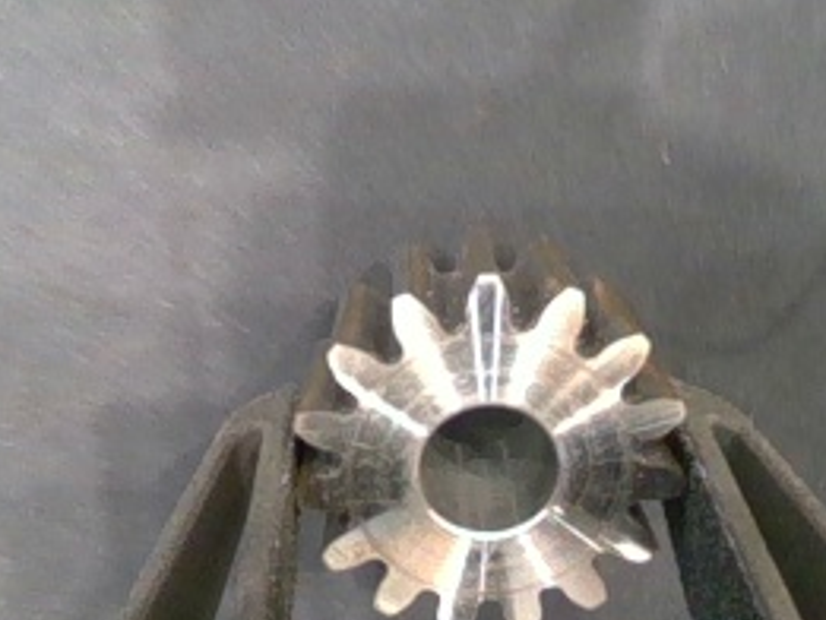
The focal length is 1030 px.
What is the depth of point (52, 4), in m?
0.124
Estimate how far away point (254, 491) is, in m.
0.099
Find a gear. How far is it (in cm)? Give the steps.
Position in the image: (485, 444)
Endpoints: (299, 414), (630, 487)
Apparent span = √((630 - 299)² + (487 - 414)²) = 339 px
Real span ≈ 3.5 cm
Distance = focal length × real span / apparent span = 1030 × 3.5 / 339 = 10.6 cm
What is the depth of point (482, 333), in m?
0.103
